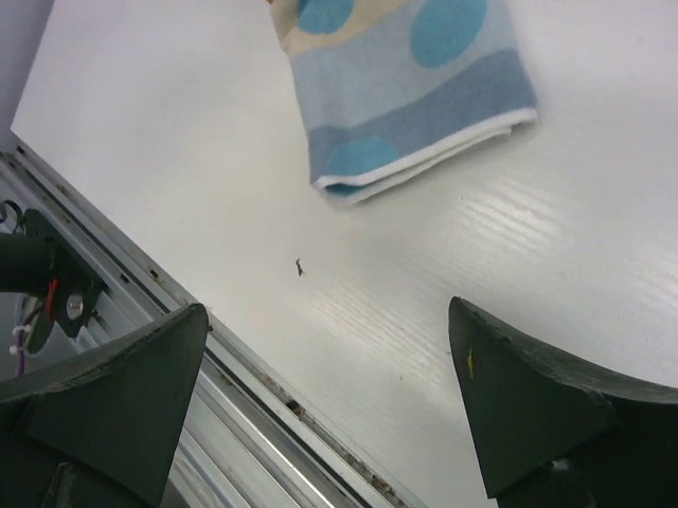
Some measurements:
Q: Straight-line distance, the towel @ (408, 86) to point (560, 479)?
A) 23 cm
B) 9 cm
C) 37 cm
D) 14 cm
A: A)
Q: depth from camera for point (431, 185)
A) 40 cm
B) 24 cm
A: B)
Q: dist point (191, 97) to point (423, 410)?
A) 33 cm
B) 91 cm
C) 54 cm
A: A)
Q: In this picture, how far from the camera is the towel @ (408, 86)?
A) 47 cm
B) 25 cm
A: B)
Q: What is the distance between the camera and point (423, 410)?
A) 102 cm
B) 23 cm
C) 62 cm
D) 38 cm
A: B)
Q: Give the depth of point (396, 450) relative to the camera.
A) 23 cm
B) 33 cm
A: A)
